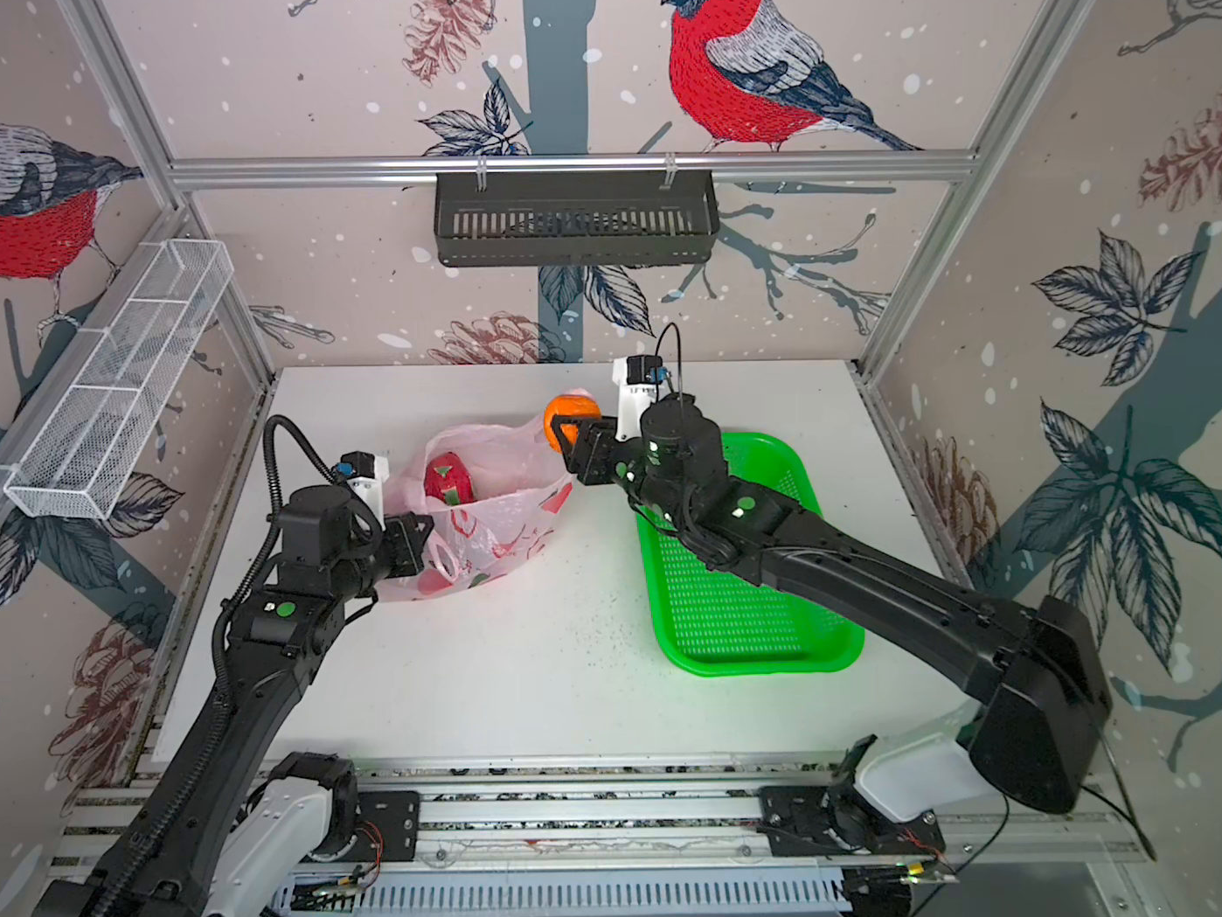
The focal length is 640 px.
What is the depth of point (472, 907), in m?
0.70
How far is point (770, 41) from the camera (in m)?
0.86
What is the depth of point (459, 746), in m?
0.81
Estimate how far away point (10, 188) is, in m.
0.71
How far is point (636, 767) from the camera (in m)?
0.81
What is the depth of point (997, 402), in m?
0.93
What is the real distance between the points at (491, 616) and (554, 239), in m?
0.63
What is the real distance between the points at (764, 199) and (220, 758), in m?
1.03
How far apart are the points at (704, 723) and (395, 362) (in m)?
0.86
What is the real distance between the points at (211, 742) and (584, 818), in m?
0.48
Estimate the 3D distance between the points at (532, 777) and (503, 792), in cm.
4.3
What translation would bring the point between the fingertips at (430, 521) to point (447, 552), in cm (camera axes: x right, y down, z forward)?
2.0, 4.1, 0.6
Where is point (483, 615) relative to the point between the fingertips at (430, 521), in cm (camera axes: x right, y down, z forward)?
5.8, 15.4, 11.4
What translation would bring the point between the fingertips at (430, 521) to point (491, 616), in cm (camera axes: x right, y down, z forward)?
6.9, 15.6, 11.8
